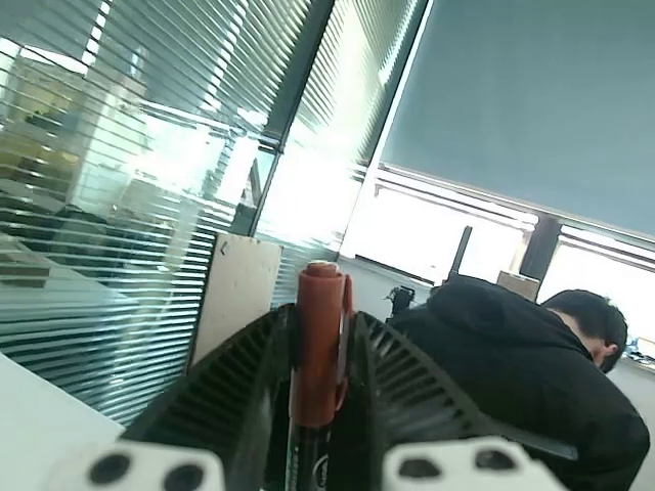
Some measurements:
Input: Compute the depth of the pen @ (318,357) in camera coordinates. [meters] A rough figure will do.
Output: 0.13 m
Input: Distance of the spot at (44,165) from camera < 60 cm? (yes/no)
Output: no
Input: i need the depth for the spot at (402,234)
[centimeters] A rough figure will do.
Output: 250 cm
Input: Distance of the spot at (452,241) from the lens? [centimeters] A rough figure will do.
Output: 243 cm
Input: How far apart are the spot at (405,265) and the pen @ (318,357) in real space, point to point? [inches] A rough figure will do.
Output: 94 in
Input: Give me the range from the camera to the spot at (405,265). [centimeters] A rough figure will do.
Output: 248 cm
